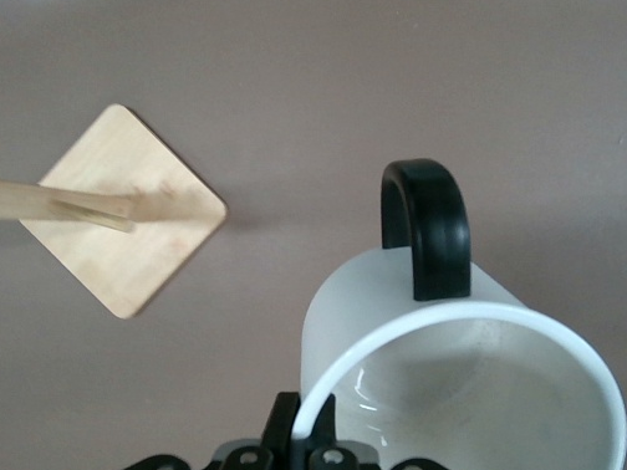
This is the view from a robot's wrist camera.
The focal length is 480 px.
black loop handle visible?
Yes.
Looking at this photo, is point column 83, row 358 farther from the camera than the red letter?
Can't see any red letter.
